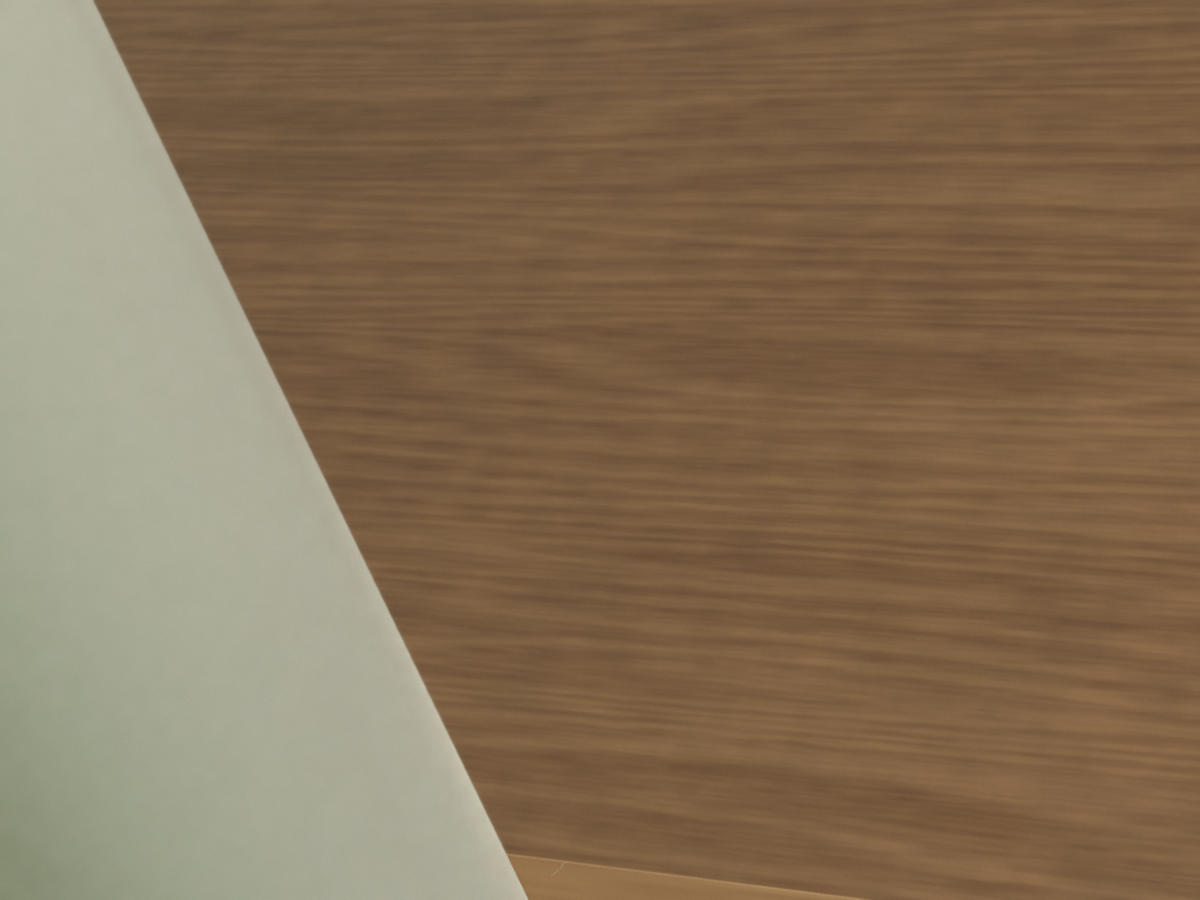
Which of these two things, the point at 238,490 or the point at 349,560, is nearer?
the point at 238,490

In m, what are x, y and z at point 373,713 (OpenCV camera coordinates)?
(-0.027, 0.031, 0.370)

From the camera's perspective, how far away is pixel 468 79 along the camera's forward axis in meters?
2.721

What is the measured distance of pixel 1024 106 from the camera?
244.5cm

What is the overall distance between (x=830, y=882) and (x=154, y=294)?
5.347 feet

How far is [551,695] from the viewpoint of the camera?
2118 millimetres

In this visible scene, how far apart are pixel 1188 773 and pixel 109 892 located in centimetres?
160.3

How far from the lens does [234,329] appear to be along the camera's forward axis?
0.346m

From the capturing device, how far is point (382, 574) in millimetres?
2266

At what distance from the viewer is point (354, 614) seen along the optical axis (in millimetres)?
366

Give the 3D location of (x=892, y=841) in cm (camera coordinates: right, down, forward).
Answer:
(18.3, 24.4, 192.9)

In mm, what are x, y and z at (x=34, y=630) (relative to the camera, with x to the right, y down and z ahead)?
(-60, 19, 330)

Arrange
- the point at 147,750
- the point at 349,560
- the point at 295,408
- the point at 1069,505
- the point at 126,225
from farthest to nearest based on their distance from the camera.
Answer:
the point at 295,408, the point at 1069,505, the point at 349,560, the point at 147,750, the point at 126,225

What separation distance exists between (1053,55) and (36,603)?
2221 mm

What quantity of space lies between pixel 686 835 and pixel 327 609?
5.395ft

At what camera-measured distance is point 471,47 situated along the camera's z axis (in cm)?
275.8

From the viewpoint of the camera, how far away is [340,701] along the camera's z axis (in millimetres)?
362

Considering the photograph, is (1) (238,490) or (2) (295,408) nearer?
(1) (238,490)

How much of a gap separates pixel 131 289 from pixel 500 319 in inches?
83.83

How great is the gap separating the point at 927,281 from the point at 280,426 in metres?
1.991

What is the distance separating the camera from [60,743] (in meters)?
0.339

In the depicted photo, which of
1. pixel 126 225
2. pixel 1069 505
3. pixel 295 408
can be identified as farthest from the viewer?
pixel 295 408
